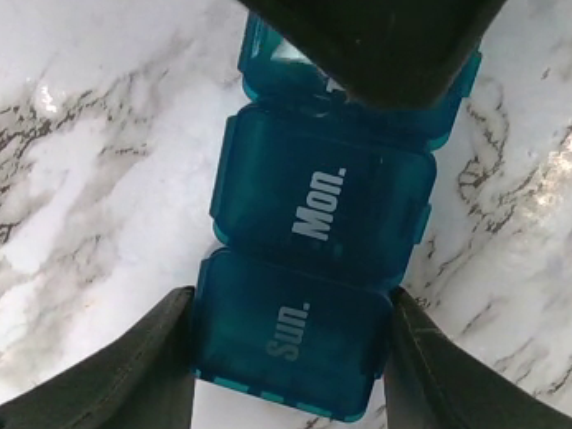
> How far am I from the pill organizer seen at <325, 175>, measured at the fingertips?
1.6 in
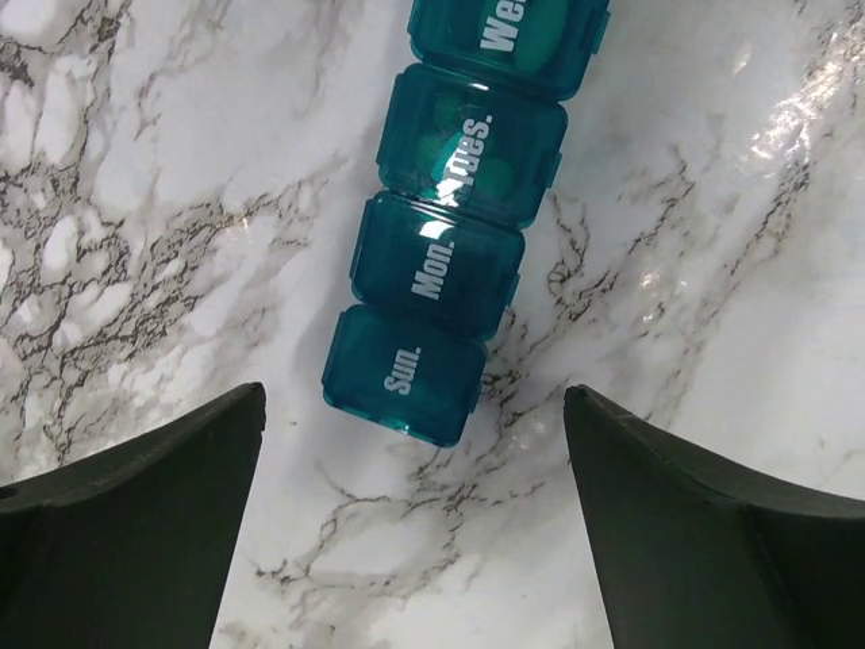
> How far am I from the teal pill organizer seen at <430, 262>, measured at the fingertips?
1.6 in
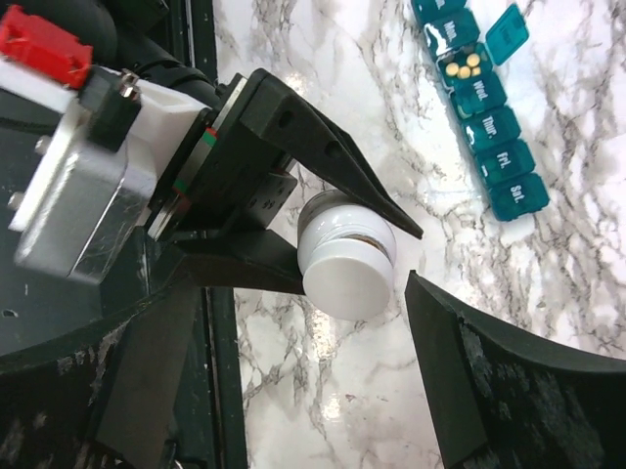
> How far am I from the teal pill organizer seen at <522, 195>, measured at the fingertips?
8.9 in
